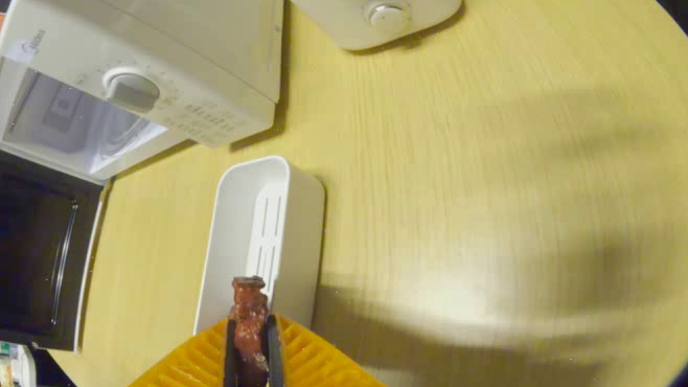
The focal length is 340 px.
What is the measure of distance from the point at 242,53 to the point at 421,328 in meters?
0.262

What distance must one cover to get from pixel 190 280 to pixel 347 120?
8.77 inches

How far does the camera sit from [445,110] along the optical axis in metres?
0.227

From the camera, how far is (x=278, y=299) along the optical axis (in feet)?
0.595

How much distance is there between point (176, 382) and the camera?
0.257 feet

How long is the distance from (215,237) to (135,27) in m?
0.178

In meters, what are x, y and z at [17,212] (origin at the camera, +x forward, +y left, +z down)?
(0.317, 0.472, 0.036)

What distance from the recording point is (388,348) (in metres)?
0.189

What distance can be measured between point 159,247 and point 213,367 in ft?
0.969

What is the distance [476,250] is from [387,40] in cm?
19.5

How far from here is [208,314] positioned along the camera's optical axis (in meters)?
0.206

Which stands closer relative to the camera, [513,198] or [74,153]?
[513,198]

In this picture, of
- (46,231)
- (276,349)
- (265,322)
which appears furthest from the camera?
(46,231)

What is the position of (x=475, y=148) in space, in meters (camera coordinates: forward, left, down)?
(0.208, -0.089, -0.032)

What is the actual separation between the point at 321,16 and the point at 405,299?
0.239 m

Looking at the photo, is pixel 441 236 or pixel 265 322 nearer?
pixel 265 322

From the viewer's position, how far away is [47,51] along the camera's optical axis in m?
0.139

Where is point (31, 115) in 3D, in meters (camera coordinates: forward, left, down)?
(0.329, 0.460, -0.142)

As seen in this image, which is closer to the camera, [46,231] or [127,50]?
[127,50]

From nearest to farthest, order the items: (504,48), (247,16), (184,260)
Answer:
1. (504,48)
2. (247,16)
3. (184,260)

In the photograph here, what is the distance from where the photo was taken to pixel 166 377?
80mm

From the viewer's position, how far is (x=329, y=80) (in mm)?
291

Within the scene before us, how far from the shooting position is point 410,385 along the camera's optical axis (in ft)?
0.564
